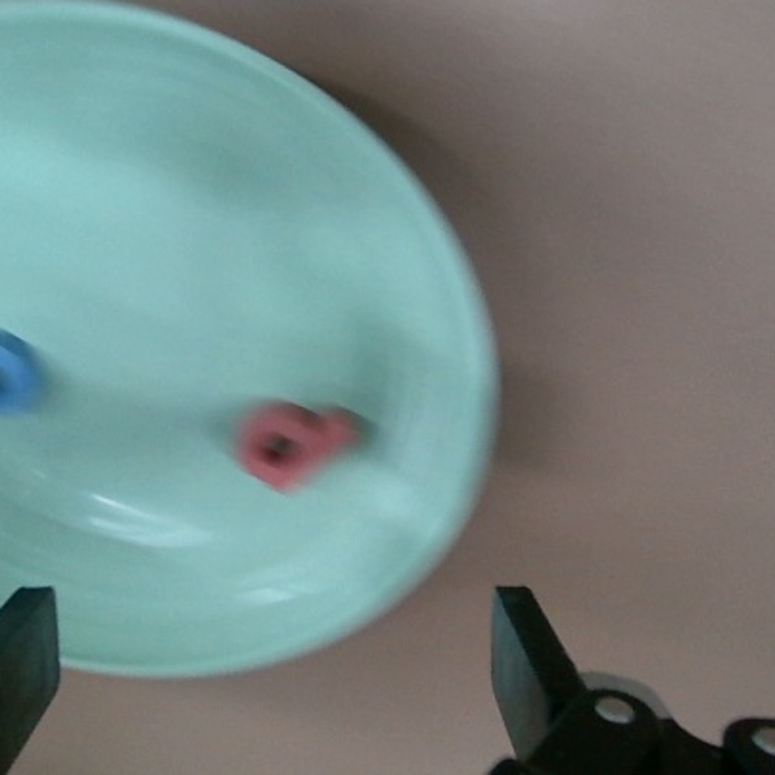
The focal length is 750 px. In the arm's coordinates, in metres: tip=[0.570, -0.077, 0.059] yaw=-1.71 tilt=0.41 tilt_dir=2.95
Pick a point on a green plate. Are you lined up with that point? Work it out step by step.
Green plate: at (91, 179)
Going straight down, the gripper lands at: (291, 443)
Gap right in the image ≈ -0.047 m
Gap up in the image ≈ 0.077 m
Image right, in the arm's axes = (cos(yaw), sin(yaw)) = (cos(-1.71), sin(-1.71)) = (-0.139, -0.990)
Image up, in the arm's axes = (-sin(yaw), cos(yaw)) = (0.990, -0.139)
Move = gap right * image right + gap up * image up = -0.047 * (-0.139, -0.990) + 0.077 * (0.990, -0.139) = (0.083, 0.036) m
Goal = tip + move = (0.570, -0.077) + (0.083, 0.036) = (0.653, -0.041) m
Distance to move = sqrt(0.083^2 + 0.036^2) = 0.090 m
Lined up (within 0.02 m)? 0.090 >= 0.02, so no
